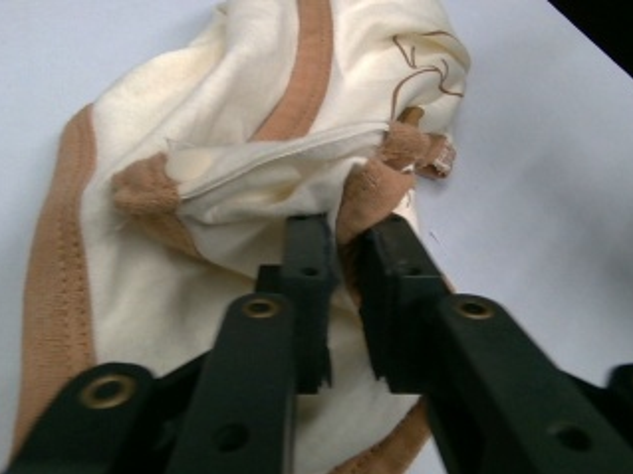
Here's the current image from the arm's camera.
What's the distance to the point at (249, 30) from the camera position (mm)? Around 116 mm
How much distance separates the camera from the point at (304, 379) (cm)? Around 7.5 cm
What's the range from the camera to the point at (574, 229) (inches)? Around 8.6 in
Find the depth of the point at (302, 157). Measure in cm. Around 9.9 cm
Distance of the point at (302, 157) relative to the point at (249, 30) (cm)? Around 4.5 cm
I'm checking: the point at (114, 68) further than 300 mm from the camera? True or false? False
